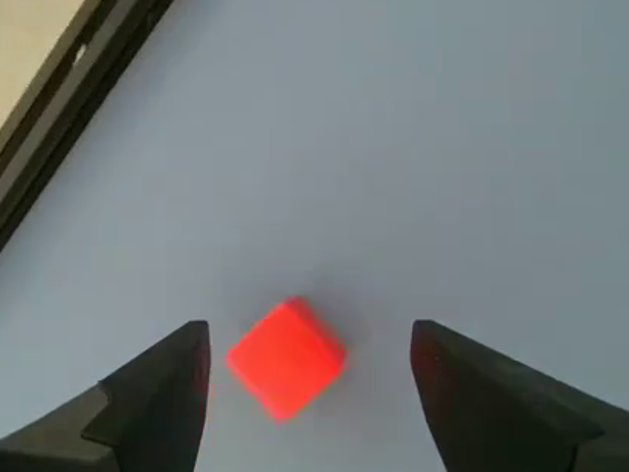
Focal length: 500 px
**Question:** What is the vertical displacement of the block from the gripper axis in the gripper frame? Report lengths in cm. Answer in a sentence.
**Answer:** Moving 3.8 cm down aligns it.

**Question:** Is the block left or right of the gripper, and by how much? Report lengths in cm. Answer in a sentence.
**Answer:** That's 0.4 cm to the left.

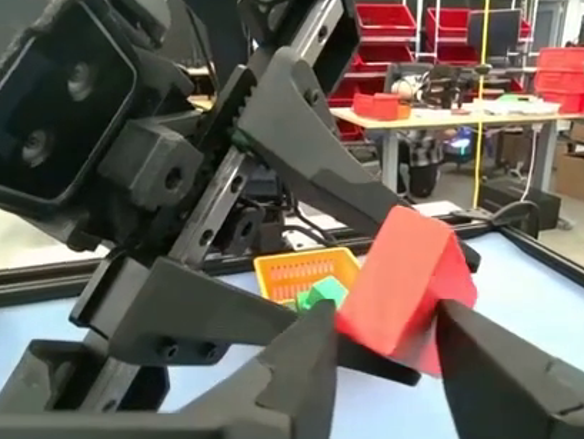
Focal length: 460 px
**Question:** Is the orange bin at (290, 272) left or right of the gripper, and by how much? Report lengths in cm. Answer in a sentence.
**Answer:** That's 6.8 cm to the left.

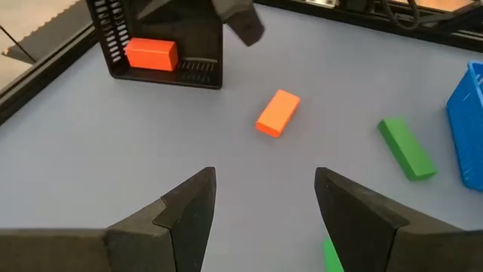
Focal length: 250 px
**Question:** Is the green block at (413, 159) left or right of the gripper, and by how much? Report lengths in cm. Answer in a sentence.
**Answer:** That's 17.2 cm to the right.

